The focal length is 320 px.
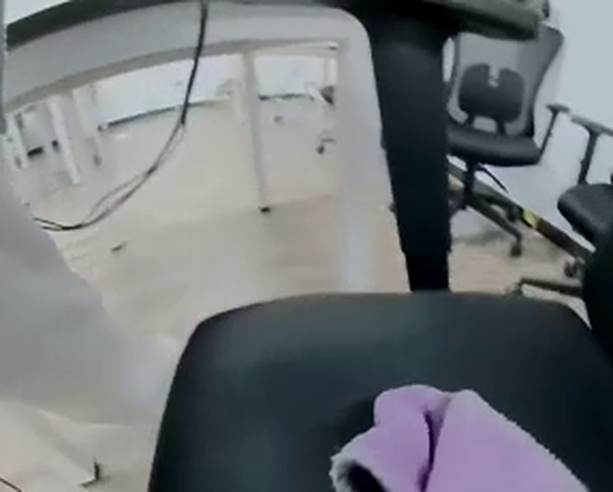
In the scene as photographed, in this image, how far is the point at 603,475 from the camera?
0.13m

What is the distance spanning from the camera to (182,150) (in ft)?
9.30

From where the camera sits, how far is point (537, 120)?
1.32 meters

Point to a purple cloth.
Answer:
(464, 480)

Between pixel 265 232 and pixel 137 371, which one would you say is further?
pixel 265 232

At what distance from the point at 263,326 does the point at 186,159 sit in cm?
255.6

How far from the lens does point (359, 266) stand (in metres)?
0.59

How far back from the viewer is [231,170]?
2.28m

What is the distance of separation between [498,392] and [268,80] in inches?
189.17

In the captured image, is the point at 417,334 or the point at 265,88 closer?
the point at 417,334

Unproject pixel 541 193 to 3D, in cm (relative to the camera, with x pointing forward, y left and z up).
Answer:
(139.6, -112.9, 34.3)

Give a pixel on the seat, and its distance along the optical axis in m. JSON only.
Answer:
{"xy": [293, 377], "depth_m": 0.248}

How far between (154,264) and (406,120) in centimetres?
134.1

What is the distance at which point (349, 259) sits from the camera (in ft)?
1.92

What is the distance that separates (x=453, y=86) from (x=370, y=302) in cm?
156.9

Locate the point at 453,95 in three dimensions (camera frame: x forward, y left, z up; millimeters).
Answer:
(1493, -643, 769)

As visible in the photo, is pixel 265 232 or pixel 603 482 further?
pixel 265 232

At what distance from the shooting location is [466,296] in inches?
11.99

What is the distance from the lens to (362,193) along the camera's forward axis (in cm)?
52.6
